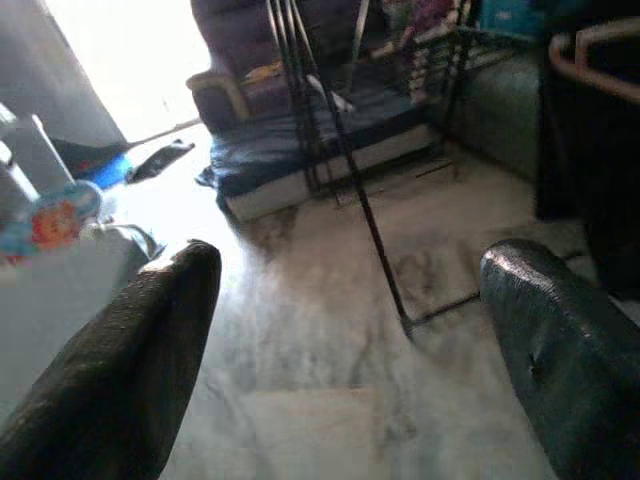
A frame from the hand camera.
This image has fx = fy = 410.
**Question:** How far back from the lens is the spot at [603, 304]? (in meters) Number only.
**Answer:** 0.067

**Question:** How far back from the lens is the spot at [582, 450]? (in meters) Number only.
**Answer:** 0.065

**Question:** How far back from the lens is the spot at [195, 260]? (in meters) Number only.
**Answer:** 0.088

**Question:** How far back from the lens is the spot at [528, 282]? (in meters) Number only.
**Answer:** 0.080

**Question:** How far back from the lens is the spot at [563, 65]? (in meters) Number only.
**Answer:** 0.491

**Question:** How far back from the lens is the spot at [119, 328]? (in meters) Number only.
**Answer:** 0.062

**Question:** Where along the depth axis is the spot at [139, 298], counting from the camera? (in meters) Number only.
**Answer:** 0.069

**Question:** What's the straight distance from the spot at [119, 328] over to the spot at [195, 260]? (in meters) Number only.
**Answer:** 0.028

